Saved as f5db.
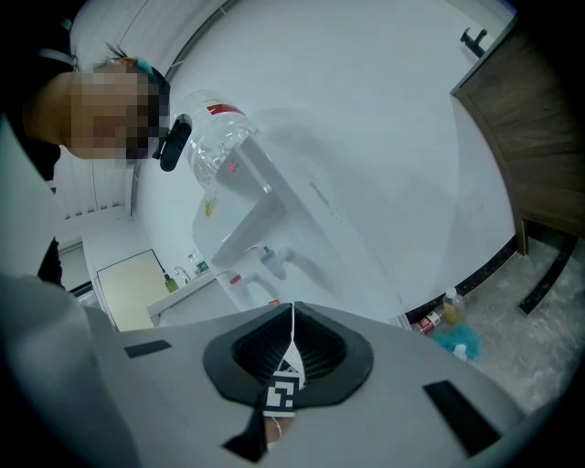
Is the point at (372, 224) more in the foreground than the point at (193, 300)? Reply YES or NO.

YES

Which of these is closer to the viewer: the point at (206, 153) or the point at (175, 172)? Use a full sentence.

Of the point at (206, 153) and the point at (175, 172), the camera is closer to the point at (206, 153).

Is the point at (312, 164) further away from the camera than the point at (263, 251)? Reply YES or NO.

YES

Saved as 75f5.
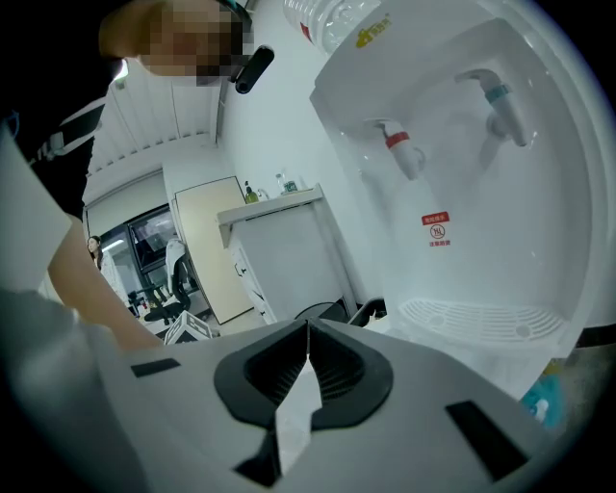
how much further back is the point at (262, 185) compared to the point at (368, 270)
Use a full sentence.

The difference in camera distance, the point at (262, 185) minus the point at (368, 270), is 58.9 cm.

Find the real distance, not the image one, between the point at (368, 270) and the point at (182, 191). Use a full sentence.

In the real scene, the point at (368, 270) and the point at (182, 191) are separated by 233.5 cm, point to point.

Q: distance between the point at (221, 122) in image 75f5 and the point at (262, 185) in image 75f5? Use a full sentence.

The direct distance between the point at (221, 122) in image 75f5 and the point at (262, 185) in image 75f5 works out to 173.8 cm.

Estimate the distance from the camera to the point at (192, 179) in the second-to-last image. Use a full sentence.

By my estimate, the point at (192, 179) in the second-to-last image is 75.4 cm from the camera.

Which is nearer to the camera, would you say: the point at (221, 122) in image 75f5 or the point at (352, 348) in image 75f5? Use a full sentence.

Comparing how far the point at (221, 122) in image 75f5 and the point at (352, 348) in image 75f5 are from the camera, the nearer is the point at (352, 348) in image 75f5.

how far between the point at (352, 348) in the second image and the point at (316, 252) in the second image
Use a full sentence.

From the point at (352, 348) in the second image to the point at (316, 252) in the second image it is 65.7 cm.

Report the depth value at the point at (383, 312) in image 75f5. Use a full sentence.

From the lens, the point at (383, 312) in image 75f5 is about 55.7 cm away.

